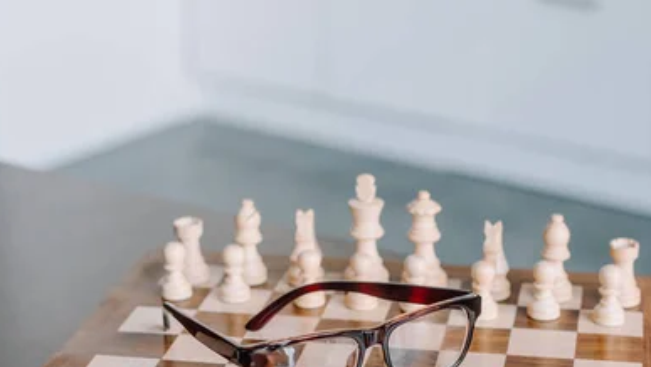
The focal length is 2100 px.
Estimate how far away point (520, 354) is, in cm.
106.8
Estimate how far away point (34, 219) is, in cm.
131.3
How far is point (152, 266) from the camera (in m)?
1.188
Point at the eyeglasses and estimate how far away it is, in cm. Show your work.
Pixel: (349, 349)
Edges: (201, 342), (473, 325)
Size in the image = √((473 - 201)² + (342 - 325)²) = 273 px
Actual size ≈ 13.9 cm
Depth = focal length · actual size / size in the image = 2100 · 13.9 / 273 = 106.9 cm
